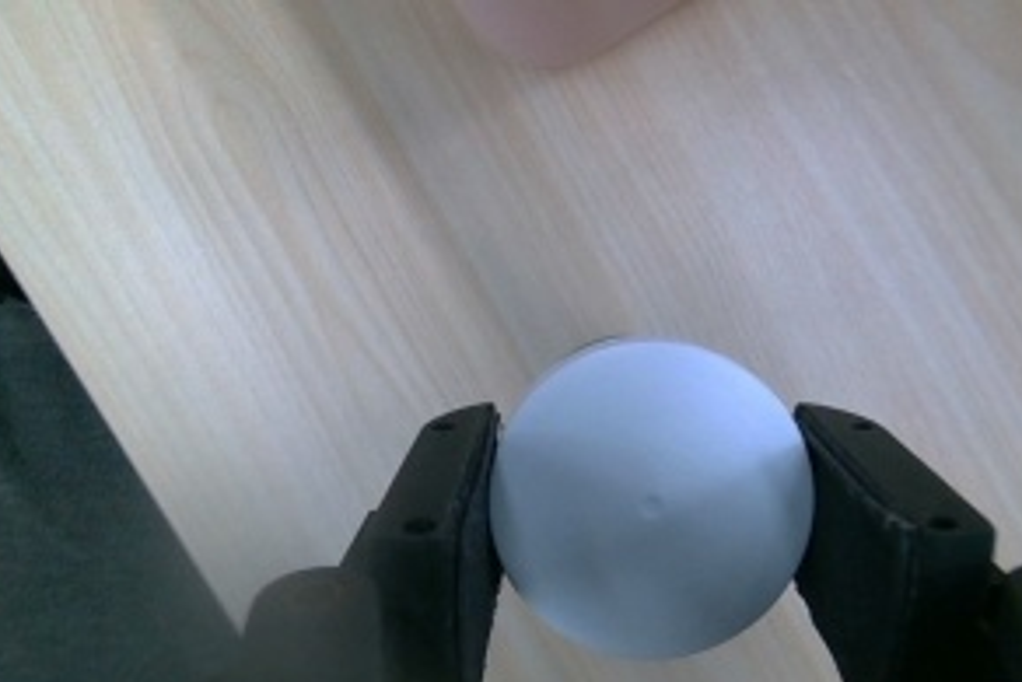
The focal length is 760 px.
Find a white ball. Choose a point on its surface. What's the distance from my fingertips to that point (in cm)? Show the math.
Where the fingertips would meet: at (635, 477), depth ≈ 11.2 cm
White ball: at (652, 487), depth ≈ 8.9 cm
Ahead = object depth - fingertip depth = 8.9 - 11.2 = -2.3 cm
Right of the fingertips ≈ 0.0 cm
Down from the fingertips ≈ 0.0 cm
Total distance = √(ahead² + right² + down²) = √((-2.3)² + 0.0² + 0.0²) = 2.3 cm
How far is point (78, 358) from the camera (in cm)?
20.2
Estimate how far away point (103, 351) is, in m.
0.201
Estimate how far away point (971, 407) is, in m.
0.186
